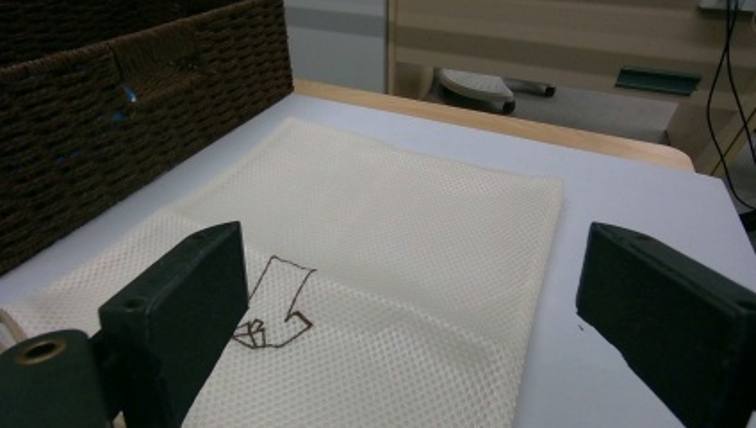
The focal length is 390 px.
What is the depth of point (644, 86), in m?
1.177
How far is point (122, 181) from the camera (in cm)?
32.3
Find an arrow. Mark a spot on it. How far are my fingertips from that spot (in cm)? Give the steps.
Where the fingertips would meet: at (407, 243), depth ~ 11.2 cm
Arrow: at (277, 325), depth ~ 22.8 cm
Ahead = object depth - fingertip depth = 22.8 - 11.2 = 11.6 cm
Right of the fingertips ~ -6.8 cm
Down from the fingertips ~ 5.7 cm
Distance = sqrt(ahead**2 + right**2 + down**2) = sqrt(11.6**2 + (-6.8)**2 + 5.7**2) = 14.6 cm
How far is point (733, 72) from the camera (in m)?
1.071
